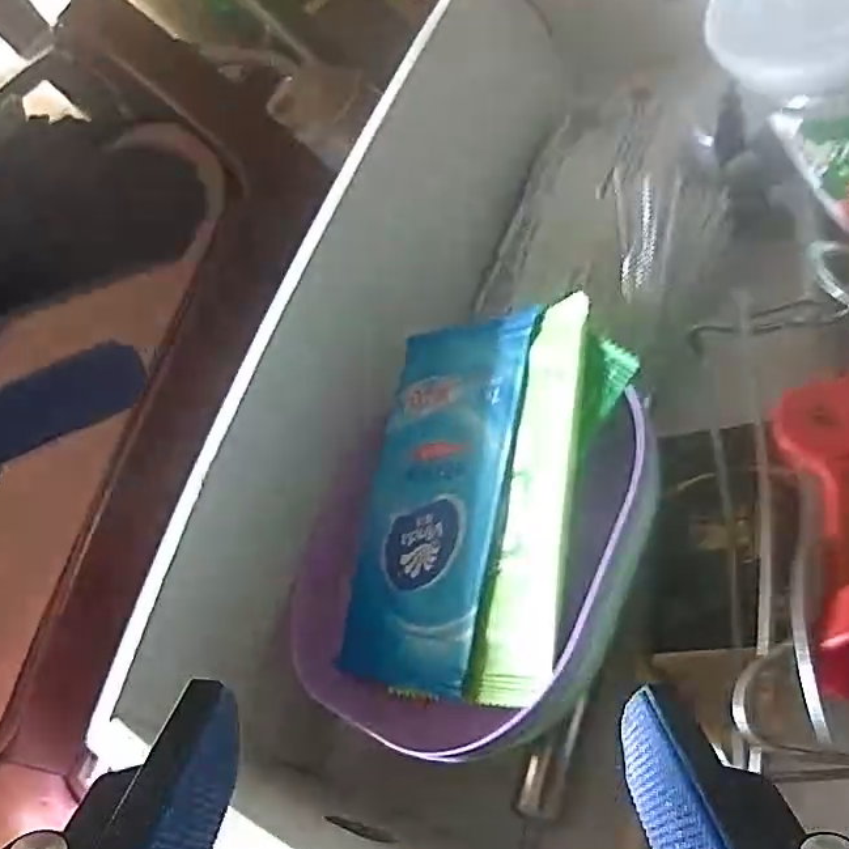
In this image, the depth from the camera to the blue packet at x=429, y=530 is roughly 25.9 centimeters.
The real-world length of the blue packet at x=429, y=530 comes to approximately 12.3 centimeters.
